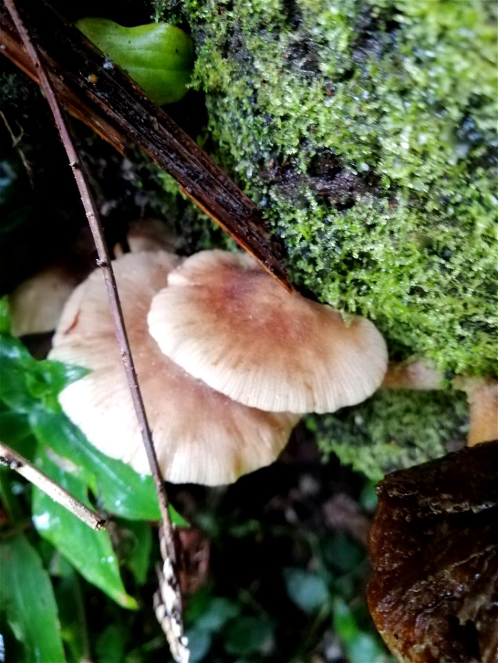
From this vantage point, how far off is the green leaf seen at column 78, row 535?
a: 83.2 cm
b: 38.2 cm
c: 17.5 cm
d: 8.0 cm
c
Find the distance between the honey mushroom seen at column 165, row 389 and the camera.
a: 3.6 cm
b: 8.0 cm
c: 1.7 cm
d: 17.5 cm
d
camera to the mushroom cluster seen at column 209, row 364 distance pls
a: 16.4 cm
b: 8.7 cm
a
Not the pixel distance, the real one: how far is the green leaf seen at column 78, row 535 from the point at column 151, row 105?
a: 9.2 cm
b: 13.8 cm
a
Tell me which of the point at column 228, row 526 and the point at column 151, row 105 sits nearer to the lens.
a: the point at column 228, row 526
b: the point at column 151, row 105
b
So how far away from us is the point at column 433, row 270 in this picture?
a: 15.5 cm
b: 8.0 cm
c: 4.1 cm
a
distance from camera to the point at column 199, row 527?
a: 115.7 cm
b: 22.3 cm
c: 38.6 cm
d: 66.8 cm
b
